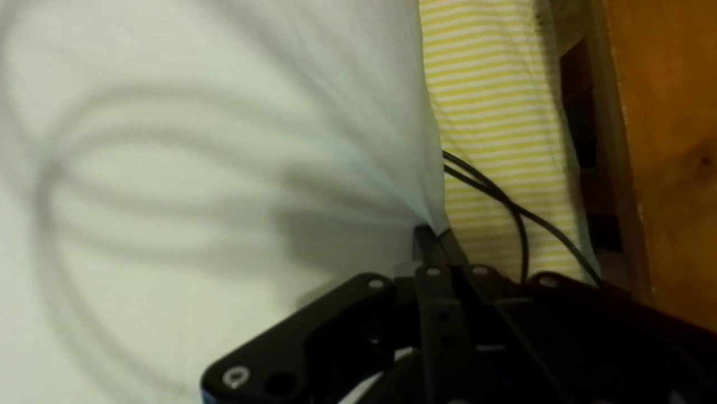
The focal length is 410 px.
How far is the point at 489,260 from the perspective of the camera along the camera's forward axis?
0.315 metres

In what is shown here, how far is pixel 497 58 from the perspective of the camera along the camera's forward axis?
12.34 inches

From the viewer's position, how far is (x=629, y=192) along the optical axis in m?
0.233

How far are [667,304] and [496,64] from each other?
194mm

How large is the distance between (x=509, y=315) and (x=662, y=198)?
0.185 metres

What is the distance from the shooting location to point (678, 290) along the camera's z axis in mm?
227

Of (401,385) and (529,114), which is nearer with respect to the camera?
(401,385)

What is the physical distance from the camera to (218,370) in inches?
3.46

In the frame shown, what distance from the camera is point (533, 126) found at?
311mm

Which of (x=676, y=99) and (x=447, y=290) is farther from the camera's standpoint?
(x=676, y=99)

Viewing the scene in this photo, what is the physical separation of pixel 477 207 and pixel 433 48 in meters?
0.128

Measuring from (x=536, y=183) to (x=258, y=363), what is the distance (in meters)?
0.276

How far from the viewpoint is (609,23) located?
0.749ft

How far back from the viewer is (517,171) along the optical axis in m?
0.315

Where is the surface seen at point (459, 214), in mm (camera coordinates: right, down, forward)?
(78, 10, 319)

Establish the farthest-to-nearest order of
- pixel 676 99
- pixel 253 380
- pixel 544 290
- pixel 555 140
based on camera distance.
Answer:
pixel 555 140
pixel 676 99
pixel 544 290
pixel 253 380

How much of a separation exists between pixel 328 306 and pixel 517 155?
0.250m

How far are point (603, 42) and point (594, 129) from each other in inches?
2.21

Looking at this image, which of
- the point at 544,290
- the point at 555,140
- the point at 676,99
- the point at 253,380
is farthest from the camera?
the point at 555,140

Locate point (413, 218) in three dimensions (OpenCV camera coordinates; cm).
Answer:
(2.5, 0.8, 18.9)

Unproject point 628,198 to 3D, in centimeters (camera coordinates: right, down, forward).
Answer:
(15.4, -0.2, 23.5)

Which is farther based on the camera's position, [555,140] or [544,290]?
[555,140]

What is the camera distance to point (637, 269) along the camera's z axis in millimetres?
239
